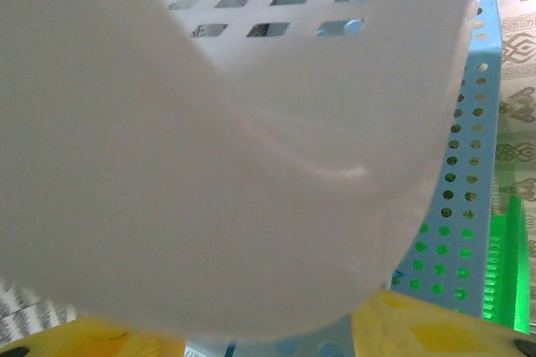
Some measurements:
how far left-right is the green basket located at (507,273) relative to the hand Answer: right 19.4 centimetres
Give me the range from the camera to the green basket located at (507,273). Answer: 28.9 centimetres
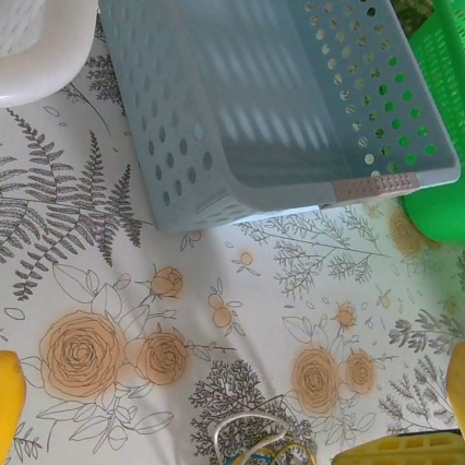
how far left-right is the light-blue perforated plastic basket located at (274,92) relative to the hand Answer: right 3.5 centimetres
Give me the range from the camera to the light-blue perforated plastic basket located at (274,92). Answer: 33.7 centimetres
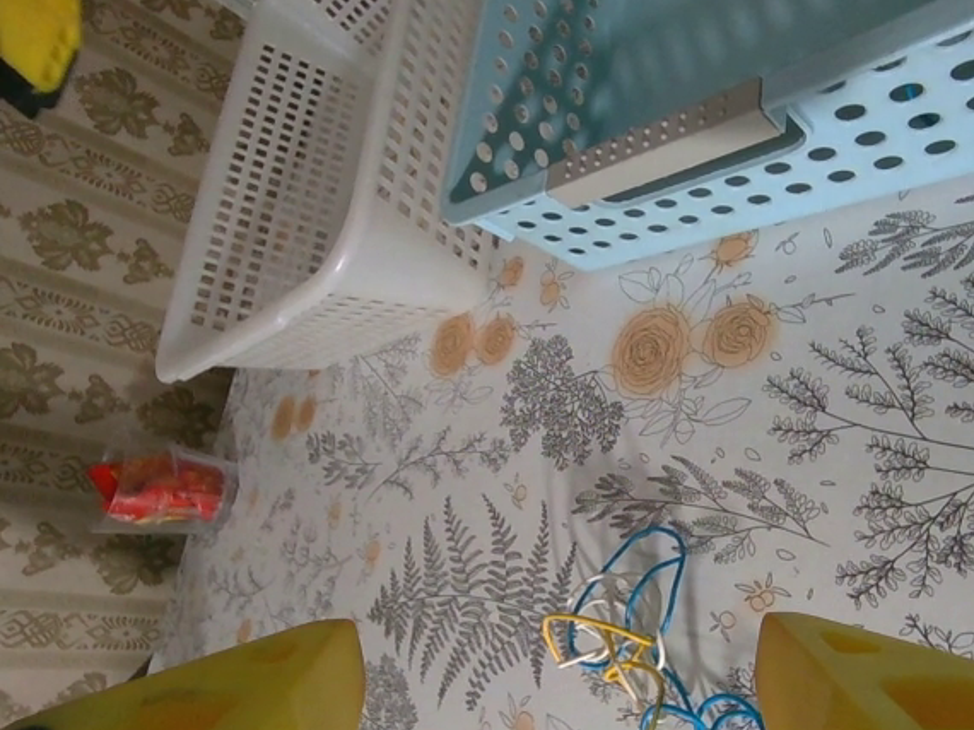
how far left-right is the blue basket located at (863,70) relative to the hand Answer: right 7.4 centimetres
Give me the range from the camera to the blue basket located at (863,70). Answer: 15.7 centimetres
